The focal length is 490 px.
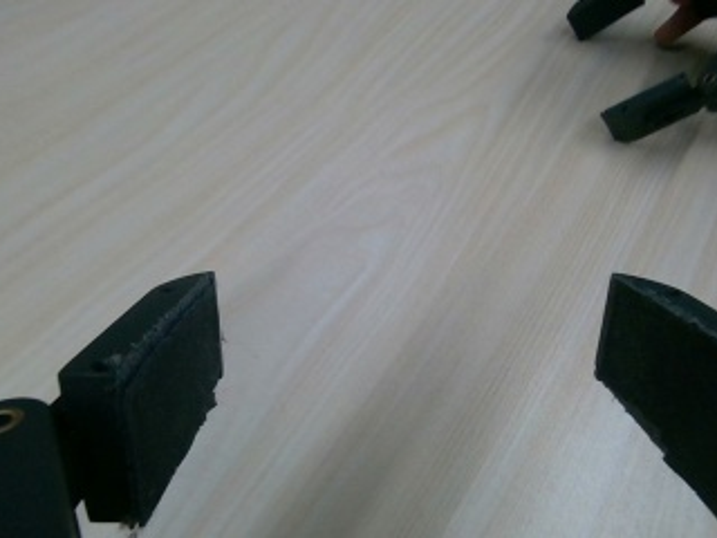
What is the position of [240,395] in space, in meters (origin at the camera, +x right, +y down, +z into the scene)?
(-0.045, 0.048, 0.187)

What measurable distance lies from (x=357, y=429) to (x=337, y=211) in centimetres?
10.2

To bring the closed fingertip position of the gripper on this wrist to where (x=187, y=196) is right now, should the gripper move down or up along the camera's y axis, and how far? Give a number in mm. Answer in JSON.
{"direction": "up", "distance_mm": 43}

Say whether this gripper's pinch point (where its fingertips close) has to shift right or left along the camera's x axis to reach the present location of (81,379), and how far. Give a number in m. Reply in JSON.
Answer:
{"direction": "left", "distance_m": 0.046}

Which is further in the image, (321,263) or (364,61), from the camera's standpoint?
(364,61)

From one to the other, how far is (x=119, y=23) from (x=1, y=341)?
0.710 feet

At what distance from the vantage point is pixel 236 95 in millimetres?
276

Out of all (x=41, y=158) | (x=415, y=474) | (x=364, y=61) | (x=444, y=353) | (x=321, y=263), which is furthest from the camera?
(x=364, y=61)

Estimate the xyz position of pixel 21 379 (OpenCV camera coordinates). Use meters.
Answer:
(-0.130, 0.043, 0.189)

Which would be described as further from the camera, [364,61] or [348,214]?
[364,61]

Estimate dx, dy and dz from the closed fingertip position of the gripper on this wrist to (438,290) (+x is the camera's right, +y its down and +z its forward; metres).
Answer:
(0.023, 0.002, 0.099)

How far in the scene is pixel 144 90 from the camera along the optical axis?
27.6 centimetres

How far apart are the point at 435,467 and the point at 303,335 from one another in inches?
2.83

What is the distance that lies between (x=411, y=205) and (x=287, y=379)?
10.2cm

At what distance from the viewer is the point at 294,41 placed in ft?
0.994

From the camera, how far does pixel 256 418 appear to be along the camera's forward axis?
182mm

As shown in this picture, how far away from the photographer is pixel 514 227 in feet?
0.757

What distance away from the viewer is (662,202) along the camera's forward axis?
24.1 centimetres

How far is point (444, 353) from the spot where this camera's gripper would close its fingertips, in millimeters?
91

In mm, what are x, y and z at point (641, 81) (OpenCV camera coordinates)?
(172, -114, 290)

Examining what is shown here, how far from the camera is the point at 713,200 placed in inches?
9.54

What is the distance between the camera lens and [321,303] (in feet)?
0.681

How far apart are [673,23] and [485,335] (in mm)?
244

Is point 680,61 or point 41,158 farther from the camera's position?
point 680,61

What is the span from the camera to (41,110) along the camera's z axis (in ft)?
0.874

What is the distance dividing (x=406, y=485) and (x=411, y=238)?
0.348ft

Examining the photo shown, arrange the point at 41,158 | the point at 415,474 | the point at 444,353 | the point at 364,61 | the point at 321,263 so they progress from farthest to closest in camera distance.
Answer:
1. the point at 364,61
2. the point at 41,158
3. the point at 321,263
4. the point at 444,353
5. the point at 415,474
